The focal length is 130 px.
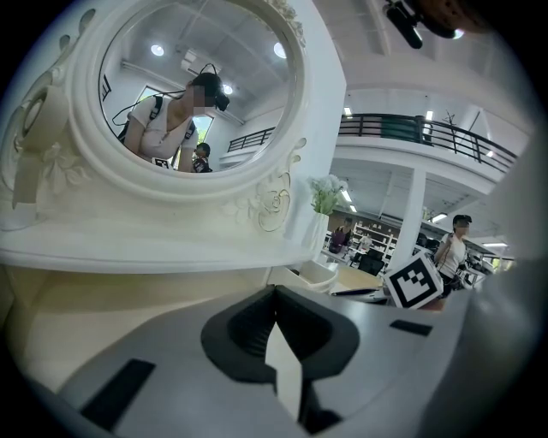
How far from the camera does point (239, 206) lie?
27.5cm

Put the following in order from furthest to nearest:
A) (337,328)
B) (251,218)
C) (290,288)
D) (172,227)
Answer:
(251,218) > (172,227) > (290,288) > (337,328)

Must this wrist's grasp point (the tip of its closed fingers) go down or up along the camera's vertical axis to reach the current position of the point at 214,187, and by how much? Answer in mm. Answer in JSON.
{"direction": "up", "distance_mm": 112}

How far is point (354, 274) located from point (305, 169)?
2.335ft

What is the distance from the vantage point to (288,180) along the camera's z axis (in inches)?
14.32

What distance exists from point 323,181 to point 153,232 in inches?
17.70

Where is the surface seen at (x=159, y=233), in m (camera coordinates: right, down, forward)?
(-0.185, 0.020, 0.169)

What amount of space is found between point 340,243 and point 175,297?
9.500 ft

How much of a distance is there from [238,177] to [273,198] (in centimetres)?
11.2

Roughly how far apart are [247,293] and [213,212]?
19.0 cm

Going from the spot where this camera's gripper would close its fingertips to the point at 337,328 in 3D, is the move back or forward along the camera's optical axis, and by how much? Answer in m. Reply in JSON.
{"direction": "back", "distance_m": 0.062}

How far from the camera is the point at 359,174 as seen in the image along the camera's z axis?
9.233 feet

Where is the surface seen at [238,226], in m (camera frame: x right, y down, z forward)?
(-0.080, 0.013, 0.288)

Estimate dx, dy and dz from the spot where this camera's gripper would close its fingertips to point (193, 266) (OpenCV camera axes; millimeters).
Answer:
(-101, 0, 21)

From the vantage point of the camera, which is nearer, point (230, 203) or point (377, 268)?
point (230, 203)

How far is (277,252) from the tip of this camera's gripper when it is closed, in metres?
0.166

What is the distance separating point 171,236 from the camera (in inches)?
7.08

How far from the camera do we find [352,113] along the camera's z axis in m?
2.337

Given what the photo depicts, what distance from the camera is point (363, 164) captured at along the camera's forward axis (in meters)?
2.220

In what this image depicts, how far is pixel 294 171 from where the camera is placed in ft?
1.274

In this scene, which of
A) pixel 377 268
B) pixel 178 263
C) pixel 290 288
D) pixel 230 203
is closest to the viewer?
pixel 290 288

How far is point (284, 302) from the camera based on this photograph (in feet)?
0.283

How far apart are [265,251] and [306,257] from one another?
0.102 metres

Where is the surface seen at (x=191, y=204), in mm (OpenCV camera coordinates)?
(-143, -29, 202)

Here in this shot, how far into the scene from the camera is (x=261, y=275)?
0.826 ft

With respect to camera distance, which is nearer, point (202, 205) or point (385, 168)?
point (202, 205)
